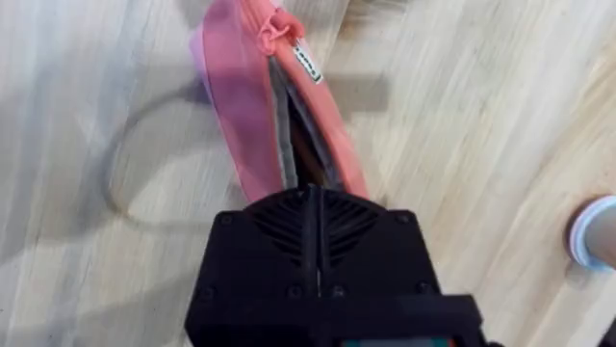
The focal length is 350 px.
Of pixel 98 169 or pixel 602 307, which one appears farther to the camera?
pixel 602 307

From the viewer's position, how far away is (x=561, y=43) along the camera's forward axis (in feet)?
1.016

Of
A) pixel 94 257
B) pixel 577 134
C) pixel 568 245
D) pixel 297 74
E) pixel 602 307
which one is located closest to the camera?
pixel 297 74

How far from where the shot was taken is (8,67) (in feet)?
0.867

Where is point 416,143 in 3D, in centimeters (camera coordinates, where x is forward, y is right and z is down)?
(31.6, 9.3, -2.3)

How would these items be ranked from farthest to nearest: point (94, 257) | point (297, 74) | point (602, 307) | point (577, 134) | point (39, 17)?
1. point (602, 307)
2. point (577, 134)
3. point (94, 257)
4. point (39, 17)
5. point (297, 74)

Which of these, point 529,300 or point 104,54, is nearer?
point 104,54

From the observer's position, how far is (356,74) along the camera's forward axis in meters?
0.295

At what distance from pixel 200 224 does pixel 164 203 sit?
3.5cm

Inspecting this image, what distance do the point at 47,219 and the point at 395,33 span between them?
12.94 inches

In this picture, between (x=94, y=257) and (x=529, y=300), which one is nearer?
(x=94, y=257)

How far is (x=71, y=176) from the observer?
289 mm

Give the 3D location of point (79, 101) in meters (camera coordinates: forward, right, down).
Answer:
(0.276, -0.182, -0.052)

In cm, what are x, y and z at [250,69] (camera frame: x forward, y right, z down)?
(20.8, -3.6, -5.8)

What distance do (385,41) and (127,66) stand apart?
8.13 inches

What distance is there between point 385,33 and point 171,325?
0.326 metres

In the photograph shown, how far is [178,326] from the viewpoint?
0.333 meters

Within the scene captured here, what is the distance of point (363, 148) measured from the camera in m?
0.312

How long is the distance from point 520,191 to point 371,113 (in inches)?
6.69

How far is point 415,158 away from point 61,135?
297 millimetres

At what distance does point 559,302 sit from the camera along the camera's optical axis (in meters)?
0.380

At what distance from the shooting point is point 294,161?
8.71 inches

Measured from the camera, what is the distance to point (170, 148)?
0.960 feet
